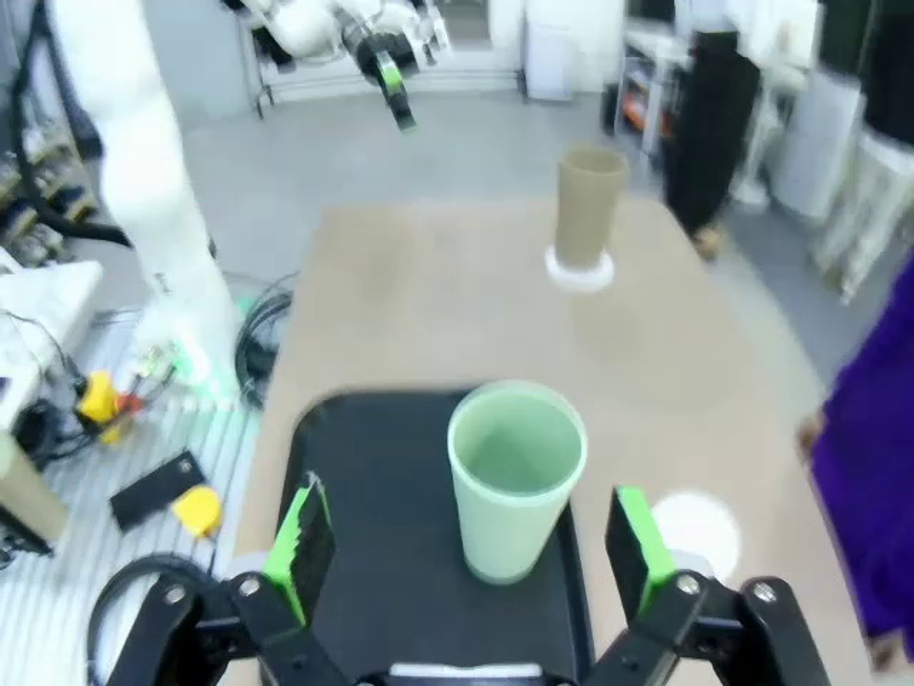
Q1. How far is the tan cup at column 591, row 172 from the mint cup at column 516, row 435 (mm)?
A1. I'd say 423 millimetres.

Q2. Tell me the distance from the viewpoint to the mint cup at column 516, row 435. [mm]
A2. It's 368 millimetres away.

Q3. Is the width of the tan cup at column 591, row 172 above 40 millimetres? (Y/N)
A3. Y

